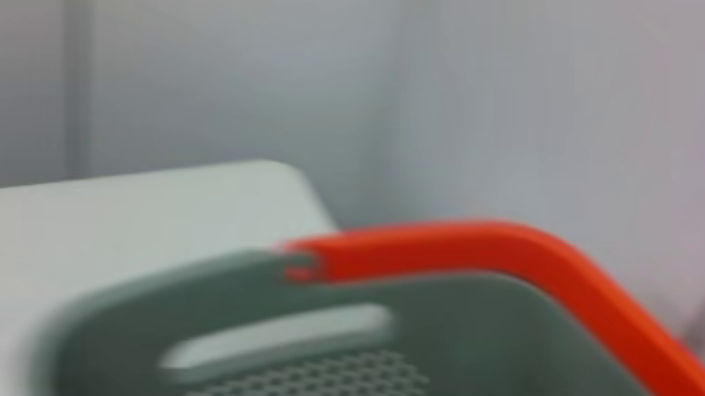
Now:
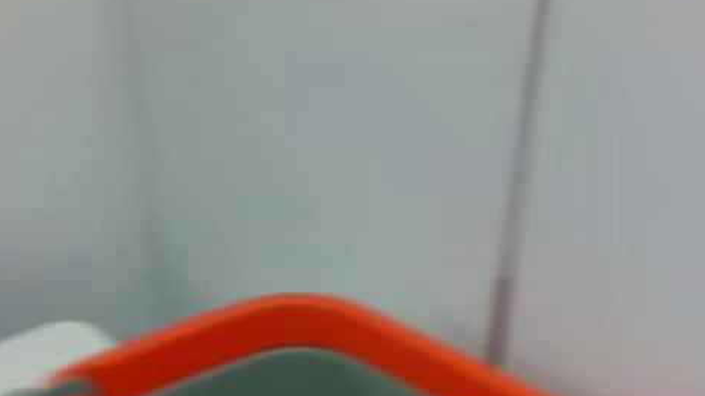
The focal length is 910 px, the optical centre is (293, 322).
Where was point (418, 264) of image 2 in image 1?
[636, 218]
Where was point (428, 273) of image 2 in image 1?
[644, 230]
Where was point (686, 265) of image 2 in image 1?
out of view
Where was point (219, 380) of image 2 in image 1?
[421, 285]
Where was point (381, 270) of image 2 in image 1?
[593, 208]
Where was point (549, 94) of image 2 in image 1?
out of view
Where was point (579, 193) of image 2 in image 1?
out of view
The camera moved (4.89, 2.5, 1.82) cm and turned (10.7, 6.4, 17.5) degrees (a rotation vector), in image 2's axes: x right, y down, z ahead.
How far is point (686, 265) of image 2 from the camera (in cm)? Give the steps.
In image 1: out of view, so can't triangulate
Depth by eye ≈ 35.3 cm
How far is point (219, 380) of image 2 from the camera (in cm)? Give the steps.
In image 1: (421, 285)
Lens distortion: small
Corrected for the turn = (421, 285) rotated by (-10.7, -6.4, -17.5) degrees = (329, 432)
Parallax in x = 329 - 219 = 110 px
Pixels from centre = 329 - 293 = 36 px
Depth = (focal length · move right - pixels from centre · move ahead) / parallax = (910 · 4.89 - 36 · 1.82) / 110 = (4449.9 - 65.52) / 110 = 4384.38 / 110 = 39.9 cm
